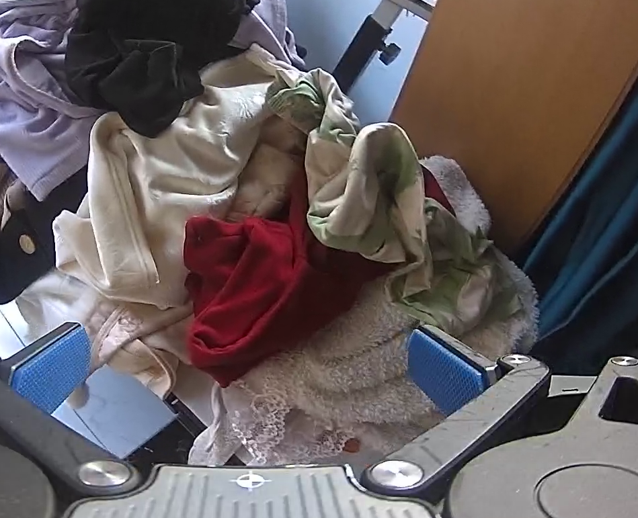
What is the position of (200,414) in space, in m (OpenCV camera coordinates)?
(-0.132, 0.181, 0.548)

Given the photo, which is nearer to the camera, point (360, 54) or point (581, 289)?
point (581, 289)

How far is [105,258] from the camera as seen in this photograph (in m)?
0.500

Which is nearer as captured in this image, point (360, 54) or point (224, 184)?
point (224, 184)

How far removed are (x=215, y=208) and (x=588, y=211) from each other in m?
0.556

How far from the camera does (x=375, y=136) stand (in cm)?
53.1

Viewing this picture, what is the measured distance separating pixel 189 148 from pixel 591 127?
0.563 m

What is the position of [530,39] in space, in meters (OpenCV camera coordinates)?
(0.317, -0.304, 0.635)

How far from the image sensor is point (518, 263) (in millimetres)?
821

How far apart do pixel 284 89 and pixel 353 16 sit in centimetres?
92.1

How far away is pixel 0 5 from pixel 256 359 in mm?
555

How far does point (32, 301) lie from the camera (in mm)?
606

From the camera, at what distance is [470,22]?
67.4 cm

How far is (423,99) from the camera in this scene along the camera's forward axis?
789 millimetres

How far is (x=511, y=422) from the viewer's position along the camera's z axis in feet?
0.271

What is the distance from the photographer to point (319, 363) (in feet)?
1.839

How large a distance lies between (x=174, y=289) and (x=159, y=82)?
0.228 meters

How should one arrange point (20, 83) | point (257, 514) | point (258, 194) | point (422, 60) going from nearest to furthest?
point (257, 514)
point (20, 83)
point (258, 194)
point (422, 60)

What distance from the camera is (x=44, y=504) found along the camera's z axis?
50 millimetres

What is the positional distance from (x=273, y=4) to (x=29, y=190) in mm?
428

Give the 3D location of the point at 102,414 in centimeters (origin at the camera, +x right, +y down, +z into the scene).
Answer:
(-45.7, 34.9, 98.7)

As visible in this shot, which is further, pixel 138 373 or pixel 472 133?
pixel 472 133

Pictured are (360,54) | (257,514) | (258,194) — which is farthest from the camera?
(360,54)
